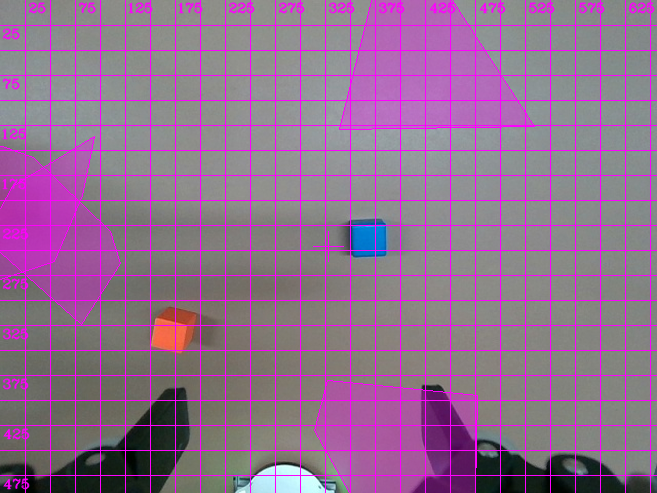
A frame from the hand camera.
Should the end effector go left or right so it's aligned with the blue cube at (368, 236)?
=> right
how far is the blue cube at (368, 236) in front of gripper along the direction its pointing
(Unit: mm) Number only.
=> 419
